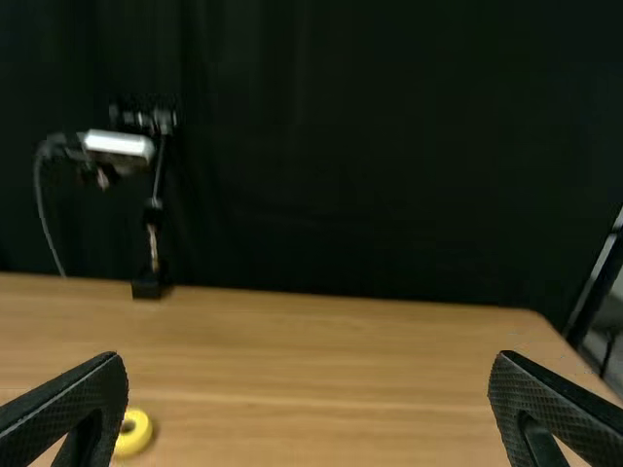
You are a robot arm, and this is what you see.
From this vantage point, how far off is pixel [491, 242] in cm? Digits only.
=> 75.0
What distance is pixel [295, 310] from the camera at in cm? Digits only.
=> 64.2
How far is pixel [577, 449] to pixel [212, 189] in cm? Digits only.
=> 69.6
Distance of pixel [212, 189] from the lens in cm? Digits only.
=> 71.2
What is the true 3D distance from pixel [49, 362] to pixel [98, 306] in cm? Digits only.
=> 12.2
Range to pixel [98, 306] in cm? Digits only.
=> 60.2
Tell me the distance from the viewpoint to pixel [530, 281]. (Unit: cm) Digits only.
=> 78.5
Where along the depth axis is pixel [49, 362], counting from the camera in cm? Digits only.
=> 49.3
